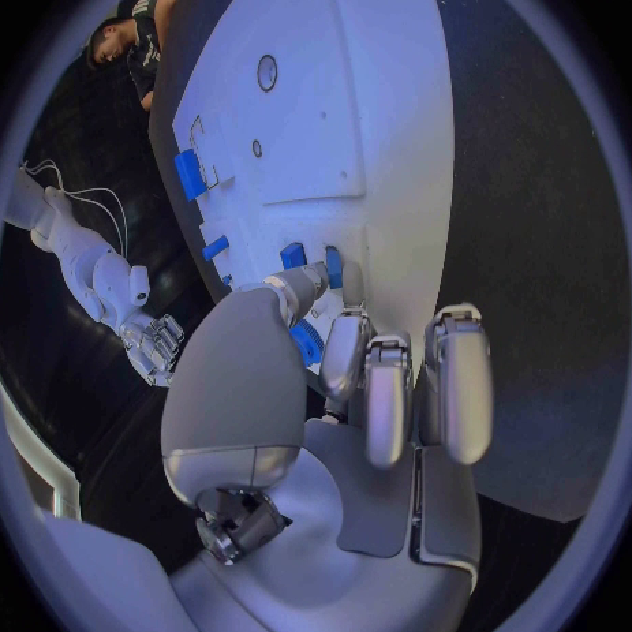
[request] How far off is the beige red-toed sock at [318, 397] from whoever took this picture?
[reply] not in the image
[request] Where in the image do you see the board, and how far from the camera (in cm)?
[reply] [382, 123], 7.8 centimetres
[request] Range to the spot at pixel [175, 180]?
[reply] about 31.0 centimetres
